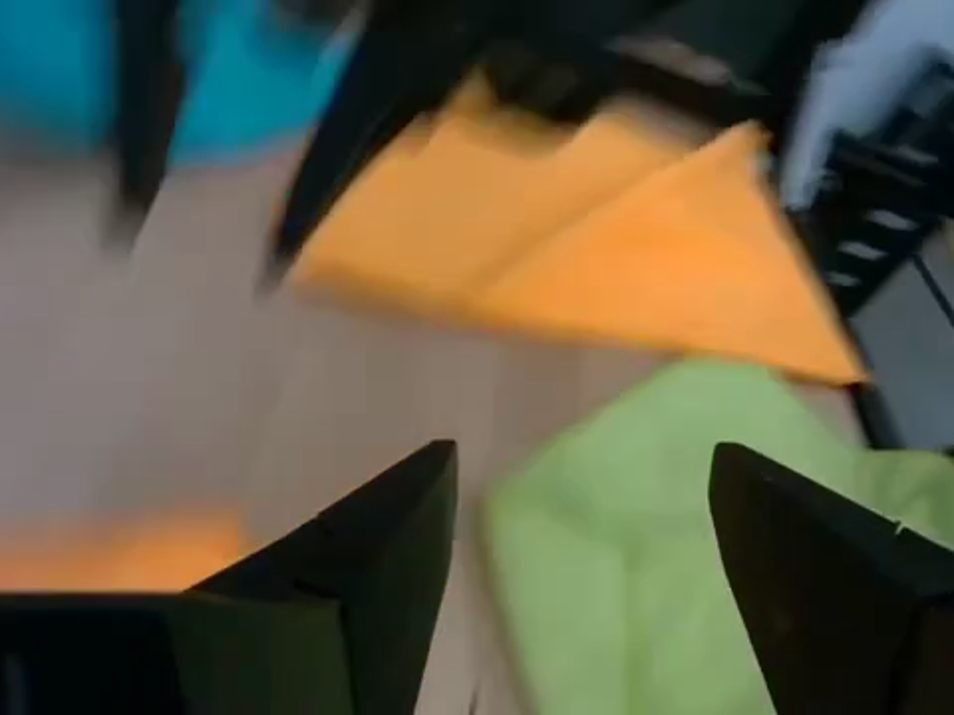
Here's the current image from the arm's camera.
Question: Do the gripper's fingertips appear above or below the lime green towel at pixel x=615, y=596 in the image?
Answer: above

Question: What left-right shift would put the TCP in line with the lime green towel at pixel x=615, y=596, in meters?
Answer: right by 0.024 m

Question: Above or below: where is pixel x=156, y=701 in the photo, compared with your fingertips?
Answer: below

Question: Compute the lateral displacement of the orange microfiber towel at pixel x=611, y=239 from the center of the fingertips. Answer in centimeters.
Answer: right by 4.3 cm

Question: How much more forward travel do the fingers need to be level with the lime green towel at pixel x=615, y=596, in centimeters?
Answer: 11.5 cm

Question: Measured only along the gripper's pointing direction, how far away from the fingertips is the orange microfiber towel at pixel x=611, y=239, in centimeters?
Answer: 34.3 cm

